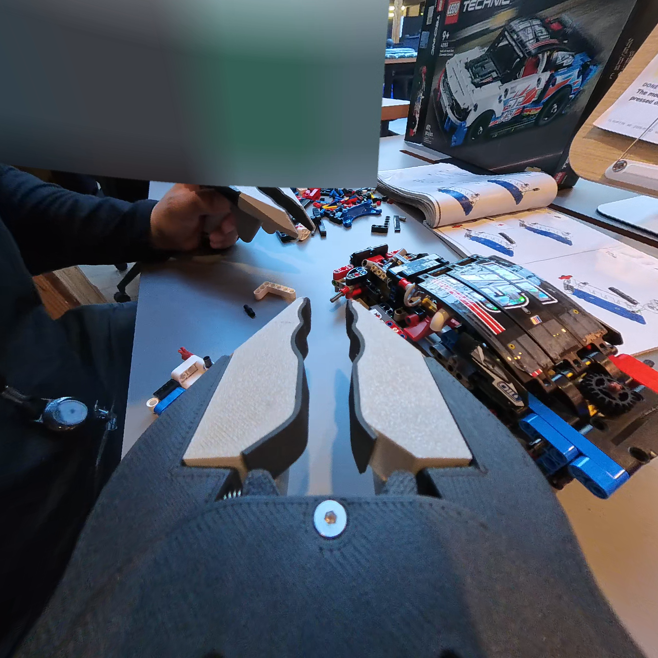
### Compare the surface at (468, 414) with the surface at (567, 120): which one is closer to the camera?
the surface at (468, 414)

### Could you figure out which of the surface at (617, 21) and the surface at (484, 464) is farther away?
the surface at (617, 21)

### Measure the surface at (411, 341) to the surface at (617, 21), straight line. Say it as you would aloud.
five hundred three millimetres

